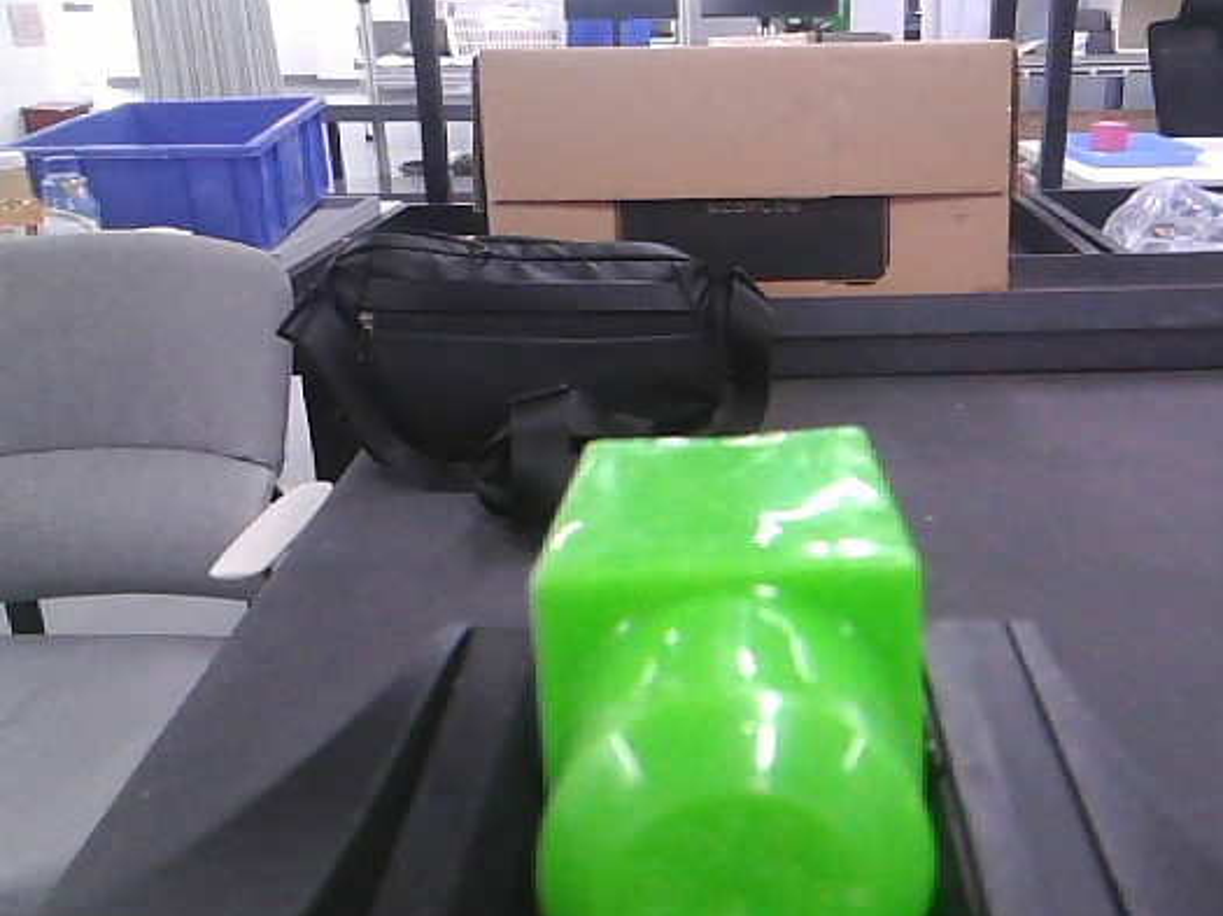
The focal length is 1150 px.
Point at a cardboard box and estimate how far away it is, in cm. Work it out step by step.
Location: (746, 166)
Edge pixels: (483, 167), (1009, 167)
Size in the image = 1009 − 483 = 526 px
Actual size ≈ 44.1 cm
Depth = focal length × actual size / size in the image = 1150 × 44.1 / 526 = 96.4 cm
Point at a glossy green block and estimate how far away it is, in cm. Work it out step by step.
Location: (730, 653)
Edge pixels: (540, 709), (920, 702)
Size in the image = √((920 − 540)² + (709 − 702)²) = 380 px
Actual size ≈ 2.9 cm
Depth = focal length × actual size / size in the image = 1150 × 2.9 / 380 = 8.8 cm
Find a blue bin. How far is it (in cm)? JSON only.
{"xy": [175, 161], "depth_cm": 143.1}
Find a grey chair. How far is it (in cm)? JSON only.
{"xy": [131, 411], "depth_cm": 121.7}
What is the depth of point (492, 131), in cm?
95.3
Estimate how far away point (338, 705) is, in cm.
57.2
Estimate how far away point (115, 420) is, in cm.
122.0
